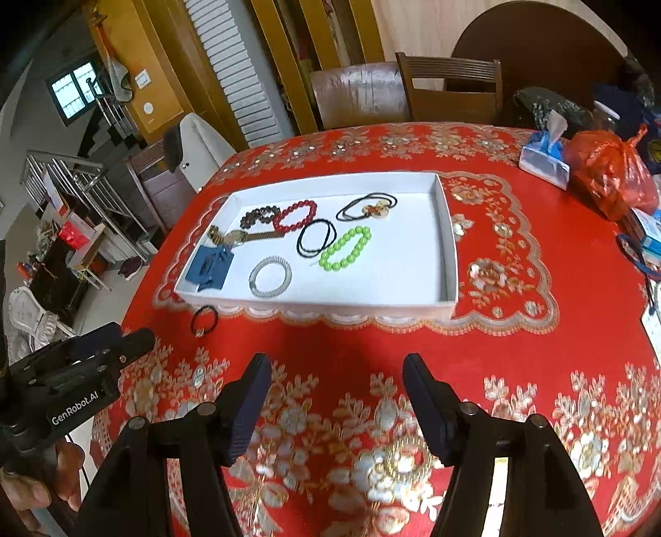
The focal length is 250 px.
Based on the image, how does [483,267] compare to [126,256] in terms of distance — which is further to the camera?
[126,256]

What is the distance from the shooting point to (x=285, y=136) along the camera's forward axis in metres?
1.039

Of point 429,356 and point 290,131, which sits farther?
point 290,131

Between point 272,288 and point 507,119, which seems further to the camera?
point 507,119

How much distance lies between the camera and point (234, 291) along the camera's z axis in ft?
1.011

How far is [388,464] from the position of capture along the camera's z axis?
17.0 cm

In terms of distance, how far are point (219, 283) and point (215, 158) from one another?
730 mm

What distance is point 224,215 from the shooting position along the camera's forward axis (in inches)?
15.14

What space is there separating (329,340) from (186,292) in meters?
0.192

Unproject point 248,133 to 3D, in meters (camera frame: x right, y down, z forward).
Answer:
(-0.405, -0.762, 0.995)

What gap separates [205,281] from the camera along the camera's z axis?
0.992 ft

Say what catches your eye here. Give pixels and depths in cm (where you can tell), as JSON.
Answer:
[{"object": "white tray", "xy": [448, 248], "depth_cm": 24.9}, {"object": "green bead bracelet", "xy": [346, 249]}, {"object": "red bead bracelet", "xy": [294, 215]}, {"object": "gold charm", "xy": [203, 319], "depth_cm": 29.8}, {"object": "orange plastic bag", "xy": [612, 174]}, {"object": "silver bangle", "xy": [271, 277]}]

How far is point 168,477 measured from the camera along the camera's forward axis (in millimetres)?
187

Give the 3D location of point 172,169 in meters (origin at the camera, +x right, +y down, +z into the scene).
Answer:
(-0.624, -0.482, 0.761)

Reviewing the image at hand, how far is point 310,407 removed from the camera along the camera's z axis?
212mm

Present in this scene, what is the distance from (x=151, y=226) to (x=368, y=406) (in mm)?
2510

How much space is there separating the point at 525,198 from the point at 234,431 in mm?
440

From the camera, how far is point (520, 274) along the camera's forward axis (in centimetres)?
23.0
